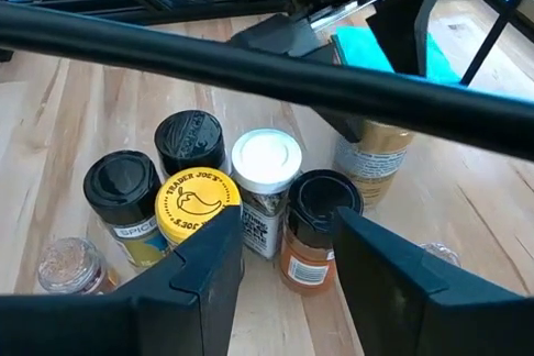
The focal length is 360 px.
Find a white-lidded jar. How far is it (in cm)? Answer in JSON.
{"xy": [266, 152], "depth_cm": 22.6}
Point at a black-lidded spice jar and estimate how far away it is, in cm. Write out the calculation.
Position in the image: (122, 180)
Endpoints: (106, 226), (158, 189)
Size in the image = √((158 − 106)² + (226 − 189)²) = 64 px
True size ≈ 4.0 cm
Depth = focal length × true size / size in the image = 360 × 4.0 / 64 = 22.5 cm
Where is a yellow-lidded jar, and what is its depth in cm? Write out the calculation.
Position in the image: (196, 192)
Endpoints: (157, 221), (228, 175)
Size in the image = √((228 − 157)² + (221 − 175)²) = 85 px
True size ≈ 4.8 cm
Depth = focal length × true size / size in the image = 360 × 4.8 / 85 = 20.3 cm
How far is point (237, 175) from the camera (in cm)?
21.9
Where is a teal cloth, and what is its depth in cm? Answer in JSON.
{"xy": [362, 54], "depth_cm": 44.3}
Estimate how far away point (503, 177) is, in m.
0.344
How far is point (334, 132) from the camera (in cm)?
38.2
